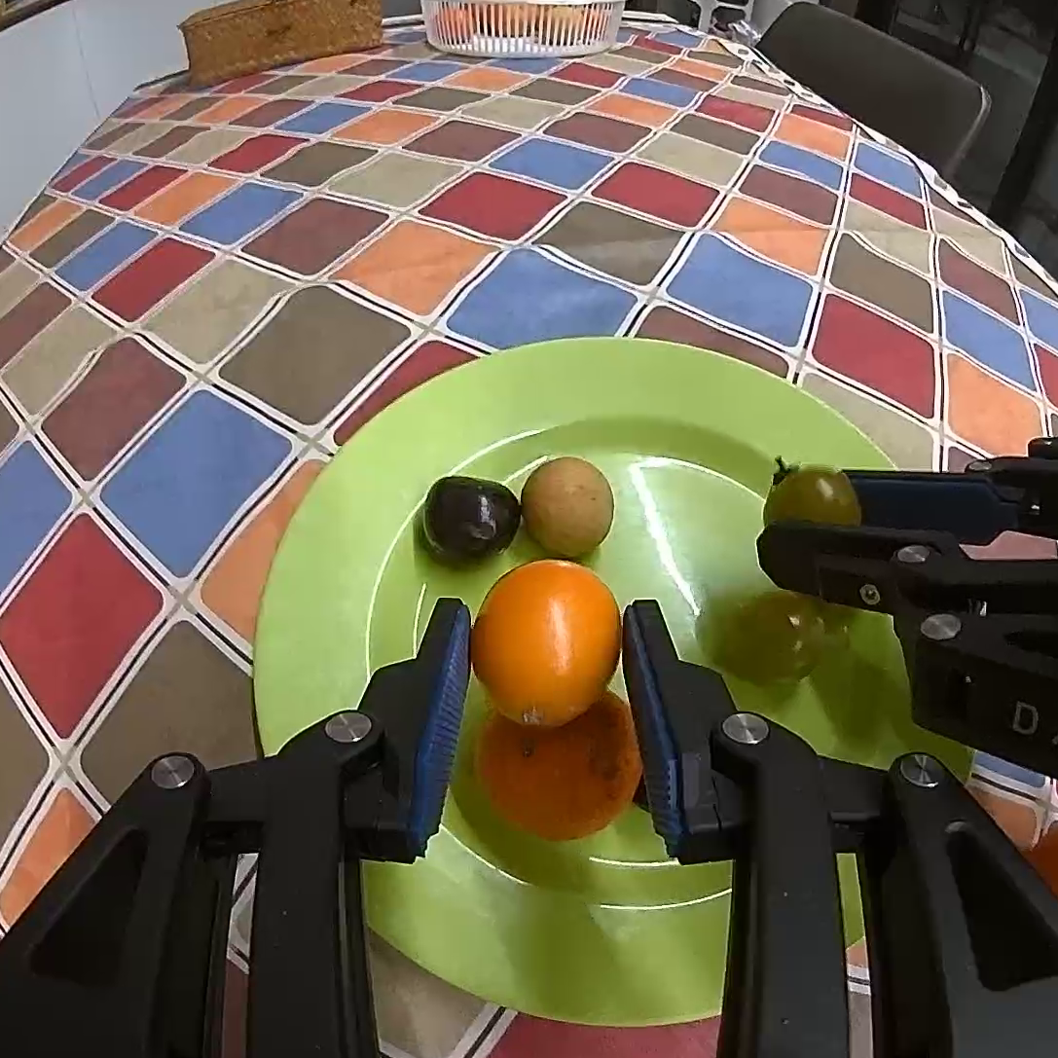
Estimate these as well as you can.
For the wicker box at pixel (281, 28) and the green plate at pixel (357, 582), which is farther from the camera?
The wicker box
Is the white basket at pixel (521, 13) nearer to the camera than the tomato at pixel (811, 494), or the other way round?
The tomato
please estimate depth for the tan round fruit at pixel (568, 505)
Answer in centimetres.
17.2cm
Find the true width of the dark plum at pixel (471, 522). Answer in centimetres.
2.9cm
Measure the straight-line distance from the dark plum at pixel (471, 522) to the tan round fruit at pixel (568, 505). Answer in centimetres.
2.8cm
